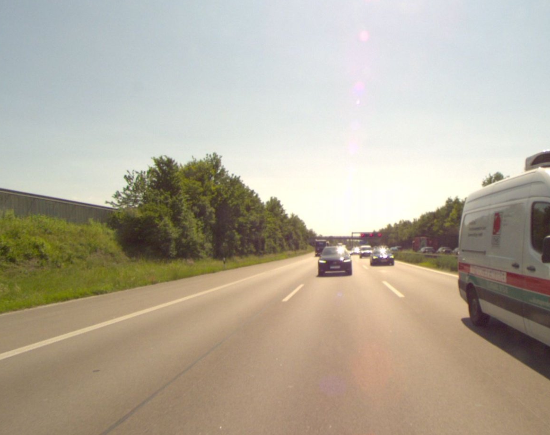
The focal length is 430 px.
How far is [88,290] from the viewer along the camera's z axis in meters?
18.9

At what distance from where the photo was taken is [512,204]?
293 inches

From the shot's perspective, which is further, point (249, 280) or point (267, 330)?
point (249, 280)

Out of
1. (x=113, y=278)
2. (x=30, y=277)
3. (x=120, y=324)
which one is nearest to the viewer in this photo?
(x=120, y=324)

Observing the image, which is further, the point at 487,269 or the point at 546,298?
the point at 487,269

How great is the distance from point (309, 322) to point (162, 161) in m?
37.7

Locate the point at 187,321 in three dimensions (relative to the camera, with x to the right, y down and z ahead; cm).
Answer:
(-199, 254, 1076)

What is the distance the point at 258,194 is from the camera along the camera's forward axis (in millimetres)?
76749

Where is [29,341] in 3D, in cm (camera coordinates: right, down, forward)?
(-490, 257, 964)

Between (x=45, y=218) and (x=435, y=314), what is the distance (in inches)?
1032

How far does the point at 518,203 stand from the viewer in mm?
7425

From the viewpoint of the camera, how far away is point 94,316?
12.8 m

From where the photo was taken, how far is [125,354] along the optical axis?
7.61 metres

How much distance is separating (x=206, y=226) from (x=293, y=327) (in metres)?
38.6

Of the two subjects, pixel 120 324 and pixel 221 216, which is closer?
pixel 120 324

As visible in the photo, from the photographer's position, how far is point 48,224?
28812mm

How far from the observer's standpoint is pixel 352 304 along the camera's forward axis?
1193cm

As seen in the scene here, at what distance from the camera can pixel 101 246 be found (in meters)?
31.1

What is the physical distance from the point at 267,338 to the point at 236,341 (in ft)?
1.84

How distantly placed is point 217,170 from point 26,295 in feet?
128

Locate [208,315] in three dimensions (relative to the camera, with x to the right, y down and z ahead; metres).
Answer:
(-1.65, 2.61, 11.74)

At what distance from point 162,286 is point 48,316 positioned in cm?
1020

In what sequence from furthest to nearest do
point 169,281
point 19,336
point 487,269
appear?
point 169,281
point 19,336
point 487,269
